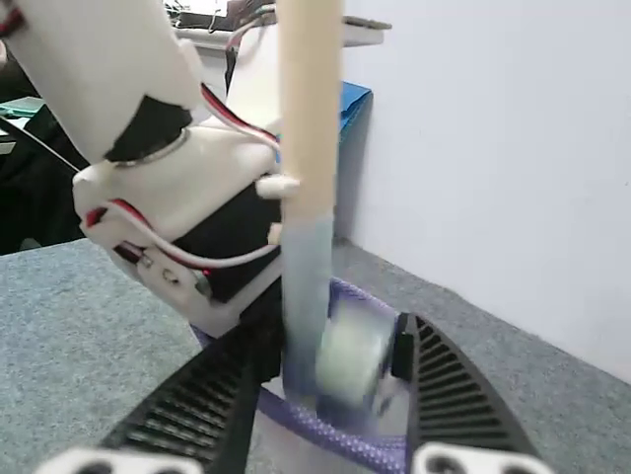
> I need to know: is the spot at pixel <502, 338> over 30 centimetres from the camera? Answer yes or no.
Yes
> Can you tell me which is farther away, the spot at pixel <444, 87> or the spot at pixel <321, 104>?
Measured from the camera, the farther of the spot at pixel <444, 87> and the spot at pixel <321, 104> is the spot at pixel <444, 87>.
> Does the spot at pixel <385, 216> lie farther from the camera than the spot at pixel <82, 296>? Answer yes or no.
Yes
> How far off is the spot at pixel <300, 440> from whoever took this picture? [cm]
Measured from the camera, the spot at pixel <300, 440> is 13 centimetres away.
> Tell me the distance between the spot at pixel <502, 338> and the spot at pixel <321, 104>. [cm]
A straight line from the spot at pixel <502, 338> to the spot at pixel <321, 104> would be 42 centimetres long.
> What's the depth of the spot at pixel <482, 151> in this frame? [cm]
The distance between the lens and the spot at pixel <482, 151> is 48 centimetres.
